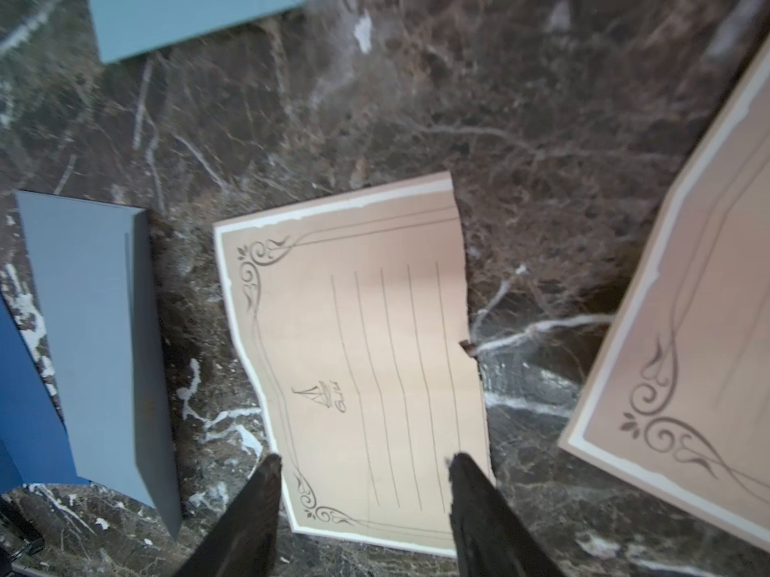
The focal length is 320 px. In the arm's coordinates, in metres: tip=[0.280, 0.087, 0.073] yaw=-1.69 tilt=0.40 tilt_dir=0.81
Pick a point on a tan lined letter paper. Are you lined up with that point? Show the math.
Tan lined letter paper: at (356, 359)
Going straight down, the gripper lands at: (409, 372)
Error right in the image ≈ -0.027 m
Error up in the image ≈ 0.002 m
Image right, in the arm's axes = (cos(yaw), sin(yaw)) = (cos(-1.69), sin(-1.69)) = (-0.119, -0.993)
Image up, in the arm's axes = (-sin(yaw), cos(yaw)) = (0.993, -0.119)
Move = error right * image right + error up * image up = -0.027 * (-0.119, -0.993) + 0.002 * (0.993, -0.119) = (0.005, 0.027) m
Goal = tip + move = (0.280, 0.087) + (0.005, 0.027) = (0.285, 0.114) m
Distance to move = sqrt(0.005^2 + 0.027^2) = 0.027 m
Lined up (within 0.02 m)? 0.027 >= 0.02, so no
